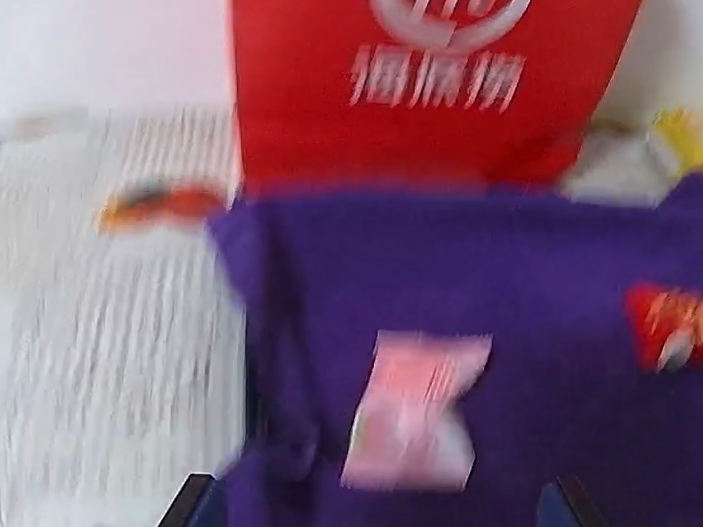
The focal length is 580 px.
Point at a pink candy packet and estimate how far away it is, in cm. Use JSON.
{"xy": [418, 413], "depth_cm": 24.1}
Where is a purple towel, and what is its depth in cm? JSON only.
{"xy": [537, 265], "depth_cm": 33.3}
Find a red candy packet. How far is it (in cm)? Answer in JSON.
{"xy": [689, 327], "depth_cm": 29.5}
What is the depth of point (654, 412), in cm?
27.9
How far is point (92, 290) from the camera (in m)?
0.295
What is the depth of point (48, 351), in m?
0.267
